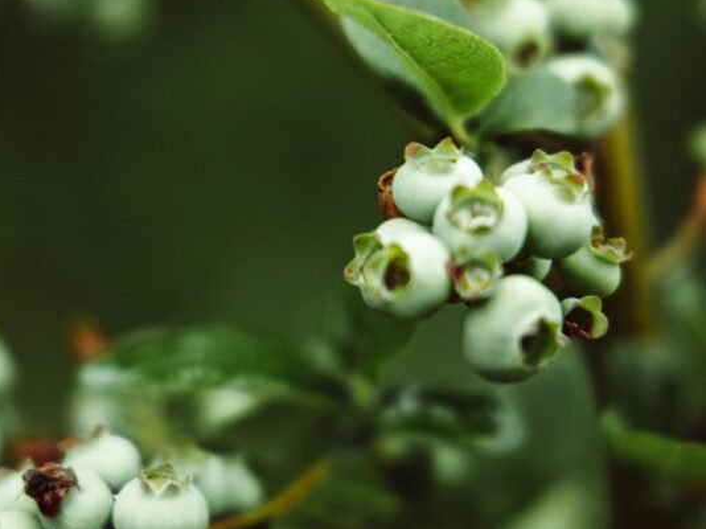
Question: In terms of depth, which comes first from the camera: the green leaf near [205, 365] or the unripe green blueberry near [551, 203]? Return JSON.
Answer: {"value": "unripe green blueberry"}

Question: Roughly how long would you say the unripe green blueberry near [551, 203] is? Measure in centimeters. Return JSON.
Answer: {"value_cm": 1.0}

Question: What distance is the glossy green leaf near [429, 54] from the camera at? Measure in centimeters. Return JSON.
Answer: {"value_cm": 22.4}

